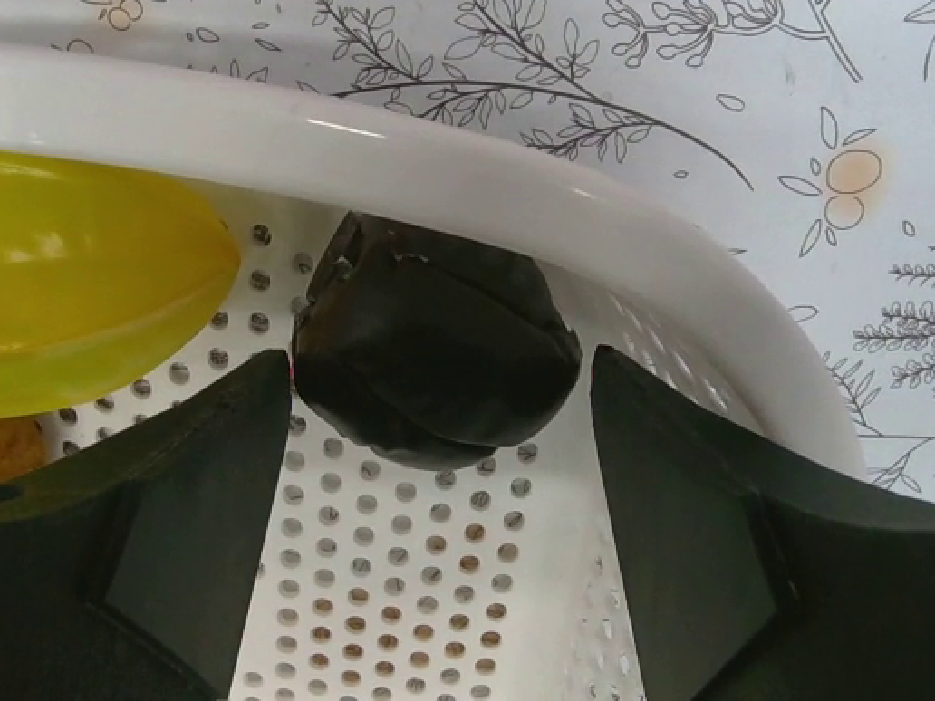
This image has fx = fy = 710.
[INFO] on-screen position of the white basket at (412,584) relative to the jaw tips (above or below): below
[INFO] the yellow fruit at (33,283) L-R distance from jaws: 7.4 centimetres left
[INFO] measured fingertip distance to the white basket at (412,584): 9.9 centimetres
